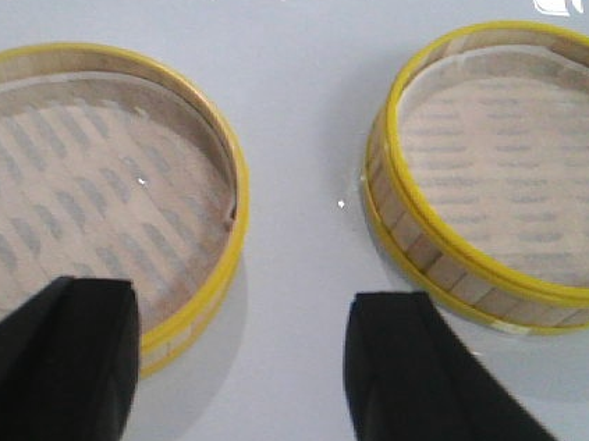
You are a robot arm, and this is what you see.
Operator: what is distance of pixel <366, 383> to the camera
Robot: 9.8 centimetres
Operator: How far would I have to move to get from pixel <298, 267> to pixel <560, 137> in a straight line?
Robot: 21.7 centimetres
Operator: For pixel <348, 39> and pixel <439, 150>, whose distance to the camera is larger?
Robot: Pixel <348, 39>
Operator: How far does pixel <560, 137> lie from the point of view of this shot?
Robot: 51.1 centimetres
